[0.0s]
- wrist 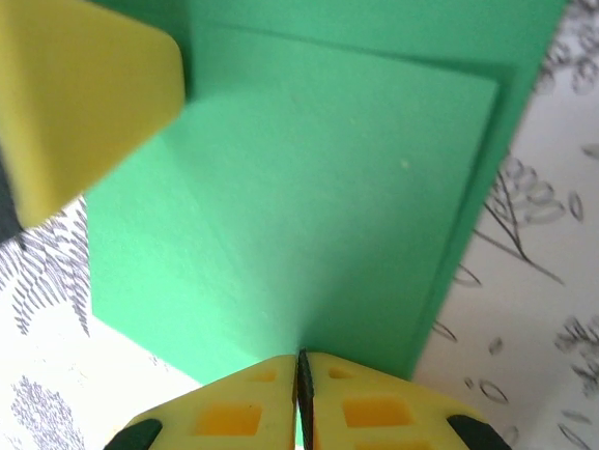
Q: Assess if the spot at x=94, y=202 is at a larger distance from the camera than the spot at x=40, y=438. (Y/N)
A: N
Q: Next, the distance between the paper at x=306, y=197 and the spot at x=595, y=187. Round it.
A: about 5 centimetres
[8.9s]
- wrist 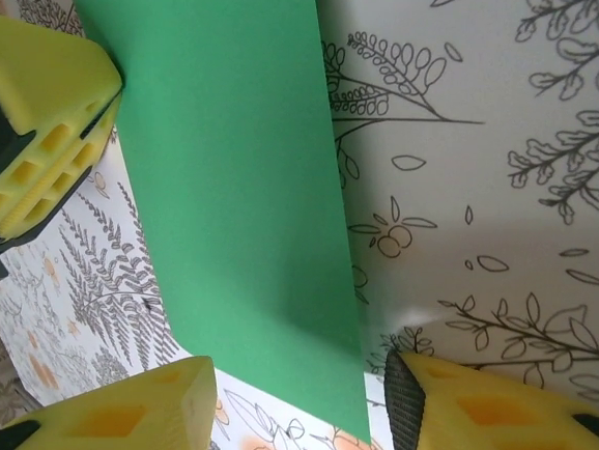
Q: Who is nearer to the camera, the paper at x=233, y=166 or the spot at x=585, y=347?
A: the spot at x=585, y=347
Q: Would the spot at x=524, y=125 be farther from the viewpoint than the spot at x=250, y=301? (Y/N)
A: N
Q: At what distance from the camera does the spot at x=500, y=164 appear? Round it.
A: about 7 centimetres
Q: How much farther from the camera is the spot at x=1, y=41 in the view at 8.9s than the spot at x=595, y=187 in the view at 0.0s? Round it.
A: 4 centimetres
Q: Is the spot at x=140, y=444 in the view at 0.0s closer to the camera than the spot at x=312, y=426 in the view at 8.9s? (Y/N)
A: Y
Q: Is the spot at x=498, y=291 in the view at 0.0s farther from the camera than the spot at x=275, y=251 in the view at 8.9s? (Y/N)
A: N
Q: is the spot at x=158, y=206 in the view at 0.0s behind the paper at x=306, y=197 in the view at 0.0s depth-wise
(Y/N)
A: Y
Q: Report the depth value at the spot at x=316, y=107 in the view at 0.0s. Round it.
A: about 7 centimetres
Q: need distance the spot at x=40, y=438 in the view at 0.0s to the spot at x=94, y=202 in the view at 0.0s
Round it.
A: about 14 centimetres
